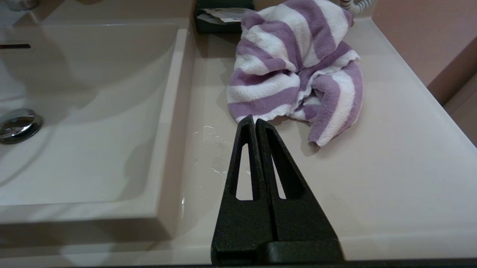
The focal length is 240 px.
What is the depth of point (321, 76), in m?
0.30
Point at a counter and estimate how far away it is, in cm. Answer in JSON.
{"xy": [373, 179], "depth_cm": 26.4}
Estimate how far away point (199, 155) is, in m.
0.29
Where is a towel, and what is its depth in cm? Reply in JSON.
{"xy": [294, 75], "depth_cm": 31.1}
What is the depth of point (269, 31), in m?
0.30
